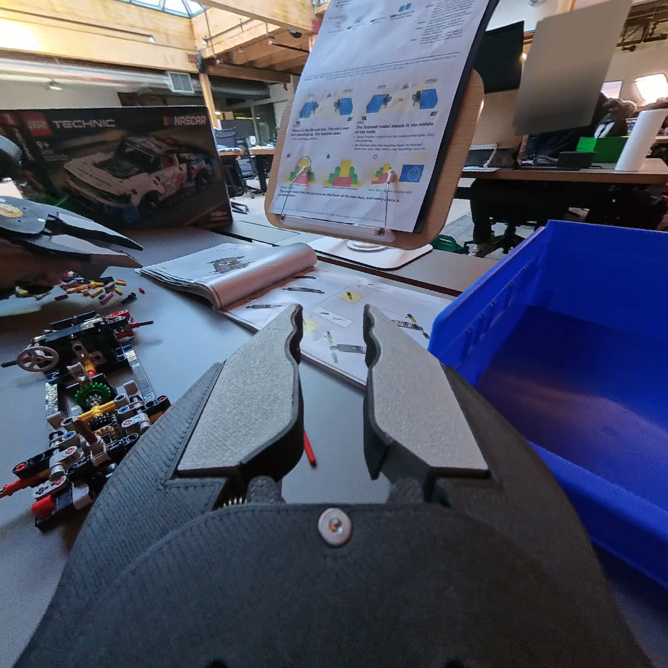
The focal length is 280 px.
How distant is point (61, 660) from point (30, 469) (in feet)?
0.673

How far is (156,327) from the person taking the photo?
0.352m

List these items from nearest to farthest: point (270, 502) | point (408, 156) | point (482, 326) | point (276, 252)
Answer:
1. point (270, 502)
2. point (482, 326)
3. point (408, 156)
4. point (276, 252)

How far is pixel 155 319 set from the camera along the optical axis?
14.43 inches

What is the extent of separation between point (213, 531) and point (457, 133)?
18.64 inches

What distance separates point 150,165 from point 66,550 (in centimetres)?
82.6

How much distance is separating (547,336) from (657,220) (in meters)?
3.147

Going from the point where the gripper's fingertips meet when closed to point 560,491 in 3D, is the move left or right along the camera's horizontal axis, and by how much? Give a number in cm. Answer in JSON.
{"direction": "right", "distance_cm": 4.8}

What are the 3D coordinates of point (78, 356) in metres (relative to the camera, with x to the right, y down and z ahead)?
(-0.235, 0.020, 0.258)

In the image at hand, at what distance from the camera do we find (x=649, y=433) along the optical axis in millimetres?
204

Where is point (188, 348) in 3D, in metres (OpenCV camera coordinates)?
(-0.163, 0.016, 0.314)

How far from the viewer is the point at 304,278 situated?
44.8cm

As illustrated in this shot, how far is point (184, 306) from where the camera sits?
0.396 metres

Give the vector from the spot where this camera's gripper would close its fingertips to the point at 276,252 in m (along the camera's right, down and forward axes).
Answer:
(-0.094, -0.121, 0.312)

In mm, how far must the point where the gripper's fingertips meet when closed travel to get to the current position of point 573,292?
325

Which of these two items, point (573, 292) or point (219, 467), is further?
point (573, 292)

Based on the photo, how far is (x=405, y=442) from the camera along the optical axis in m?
0.069

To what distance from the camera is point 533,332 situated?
31.0cm

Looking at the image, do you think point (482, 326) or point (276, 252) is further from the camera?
point (276, 252)

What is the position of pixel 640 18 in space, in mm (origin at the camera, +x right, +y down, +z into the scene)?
(4286, -4412, 3921)

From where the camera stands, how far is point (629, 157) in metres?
1.064

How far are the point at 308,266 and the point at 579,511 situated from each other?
0.427 meters

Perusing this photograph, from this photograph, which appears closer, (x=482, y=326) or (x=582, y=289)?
(x=482, y=326)

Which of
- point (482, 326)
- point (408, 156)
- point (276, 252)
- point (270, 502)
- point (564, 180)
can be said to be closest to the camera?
point (270, 502)

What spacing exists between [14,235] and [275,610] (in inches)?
19.57

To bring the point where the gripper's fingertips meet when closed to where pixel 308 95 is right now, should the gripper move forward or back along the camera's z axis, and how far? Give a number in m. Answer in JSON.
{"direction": "forward", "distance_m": 0.327}

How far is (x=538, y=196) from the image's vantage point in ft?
4.329
